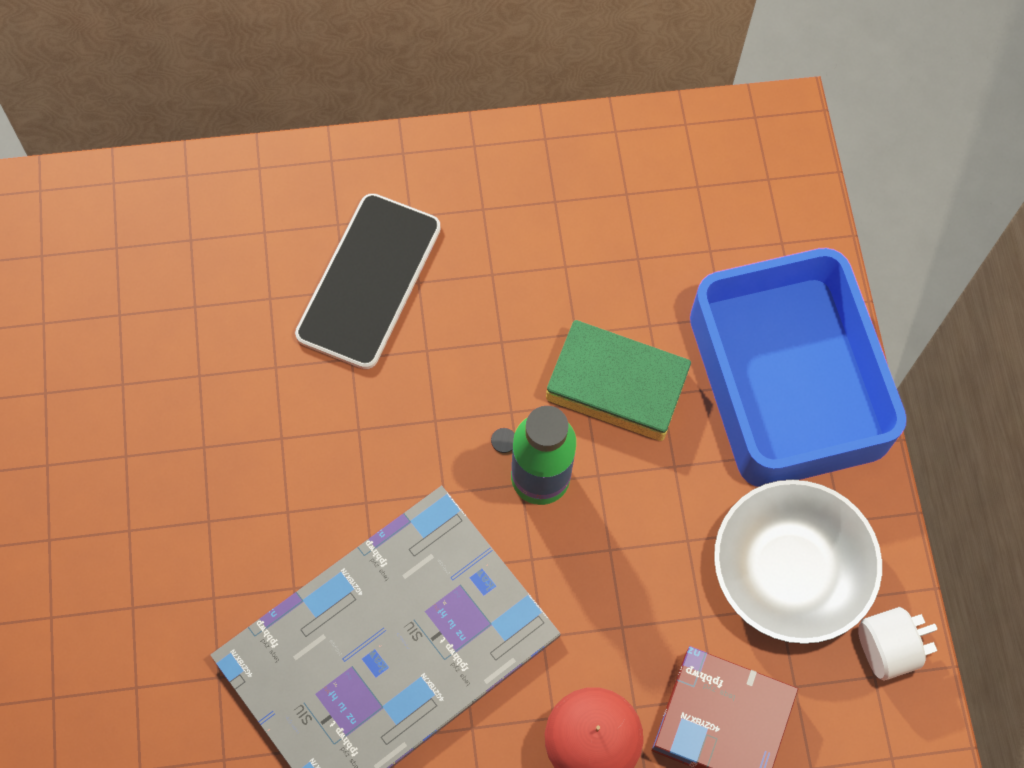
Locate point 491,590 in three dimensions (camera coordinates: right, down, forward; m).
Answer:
(-0.015, 0.153, 1.184)

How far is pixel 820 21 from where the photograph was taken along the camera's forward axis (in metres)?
2.47

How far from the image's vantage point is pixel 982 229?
2.34 metres

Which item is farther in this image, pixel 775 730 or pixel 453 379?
pixel 453 379

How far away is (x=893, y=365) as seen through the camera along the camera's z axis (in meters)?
2.26

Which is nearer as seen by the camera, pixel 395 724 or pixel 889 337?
pixel 395 724

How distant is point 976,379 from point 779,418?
2.337 feet

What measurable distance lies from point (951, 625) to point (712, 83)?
2.616ft

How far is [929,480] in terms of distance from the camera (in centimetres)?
208.6

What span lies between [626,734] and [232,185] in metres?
0.55

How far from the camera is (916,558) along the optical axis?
1211mm

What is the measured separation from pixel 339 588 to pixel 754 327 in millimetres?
387

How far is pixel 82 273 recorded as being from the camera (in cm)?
128.2

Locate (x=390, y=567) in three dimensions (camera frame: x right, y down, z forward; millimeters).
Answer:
(-90, 136, 1189)

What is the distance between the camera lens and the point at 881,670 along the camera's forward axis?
1.16 m

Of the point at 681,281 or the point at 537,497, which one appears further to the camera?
the point at 681,281

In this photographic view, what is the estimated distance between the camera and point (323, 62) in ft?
5.26
